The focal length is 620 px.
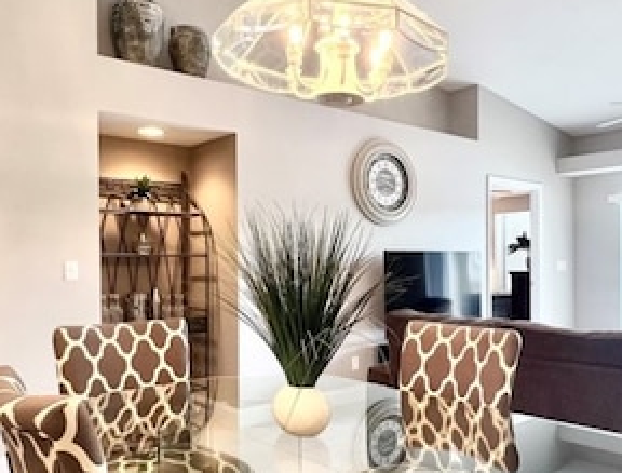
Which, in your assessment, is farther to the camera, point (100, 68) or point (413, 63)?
point (100, 68)

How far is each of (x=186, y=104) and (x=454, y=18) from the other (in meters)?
2.28

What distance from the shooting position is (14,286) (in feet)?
13.3

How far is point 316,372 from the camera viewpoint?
197 cm

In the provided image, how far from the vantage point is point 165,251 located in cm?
547

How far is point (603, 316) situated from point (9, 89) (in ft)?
20.5

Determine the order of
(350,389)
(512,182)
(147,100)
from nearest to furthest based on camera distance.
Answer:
(350,389) → (147,100) → (512,182)

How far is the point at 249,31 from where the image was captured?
2.33 metres

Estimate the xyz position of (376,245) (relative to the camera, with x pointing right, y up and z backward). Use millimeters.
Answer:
(627, -94, -5615)

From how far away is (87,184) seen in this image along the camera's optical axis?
14.1 ft

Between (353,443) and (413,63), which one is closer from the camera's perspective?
(353,443)

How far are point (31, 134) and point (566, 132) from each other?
566 centimetres

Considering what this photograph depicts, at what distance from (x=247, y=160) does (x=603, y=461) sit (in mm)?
3703

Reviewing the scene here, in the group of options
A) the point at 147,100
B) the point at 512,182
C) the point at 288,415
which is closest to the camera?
the point at 288,415

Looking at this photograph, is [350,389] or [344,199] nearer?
[350,389]

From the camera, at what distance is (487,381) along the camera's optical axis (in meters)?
2.14

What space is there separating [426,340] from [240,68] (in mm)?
1319

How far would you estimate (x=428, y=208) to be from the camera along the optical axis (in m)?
5.93

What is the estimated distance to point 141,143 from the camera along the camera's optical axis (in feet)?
18.3

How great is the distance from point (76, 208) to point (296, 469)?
2.80m

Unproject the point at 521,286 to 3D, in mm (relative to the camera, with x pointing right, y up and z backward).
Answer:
(2408, -568, -6711)

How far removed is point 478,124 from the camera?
6325mm

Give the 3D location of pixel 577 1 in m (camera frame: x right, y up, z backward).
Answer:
(2.03, 1.78, -4.55)
